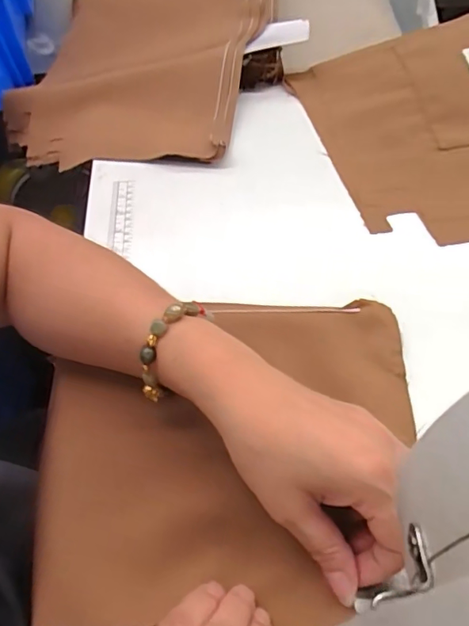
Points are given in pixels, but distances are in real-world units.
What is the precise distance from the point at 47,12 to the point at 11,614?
81.6 centimetres

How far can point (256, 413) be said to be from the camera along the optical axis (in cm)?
26.2

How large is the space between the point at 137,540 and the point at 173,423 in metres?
0.079

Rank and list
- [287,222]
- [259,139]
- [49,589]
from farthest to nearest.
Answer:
[259,139] → [287,222] → [49,589]

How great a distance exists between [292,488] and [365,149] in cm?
39.0

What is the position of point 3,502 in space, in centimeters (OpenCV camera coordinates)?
(-20.9, 17.1, 41.8)

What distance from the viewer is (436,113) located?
0.531m

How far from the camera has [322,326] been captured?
1.216 feet

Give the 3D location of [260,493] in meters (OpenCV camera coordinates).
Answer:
(0.013, 0.098, 0.262)

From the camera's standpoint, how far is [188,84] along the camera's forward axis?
0.594m

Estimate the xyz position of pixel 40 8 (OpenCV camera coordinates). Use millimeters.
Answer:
(-300, -465, 768)

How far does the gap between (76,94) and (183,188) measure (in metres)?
0.205

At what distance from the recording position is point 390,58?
586mm

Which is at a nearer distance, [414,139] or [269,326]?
[269,326]

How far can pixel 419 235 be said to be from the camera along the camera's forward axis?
45.1cm

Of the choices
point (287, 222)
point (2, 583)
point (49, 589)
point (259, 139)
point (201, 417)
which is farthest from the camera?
point (259, 139)

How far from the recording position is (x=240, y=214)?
49.7 cm

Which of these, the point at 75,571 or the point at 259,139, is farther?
the point at 259,139

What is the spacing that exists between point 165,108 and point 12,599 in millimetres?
504

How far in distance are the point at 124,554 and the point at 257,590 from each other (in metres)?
0.077

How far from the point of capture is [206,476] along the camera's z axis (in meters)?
0.302

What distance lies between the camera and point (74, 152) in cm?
55.4
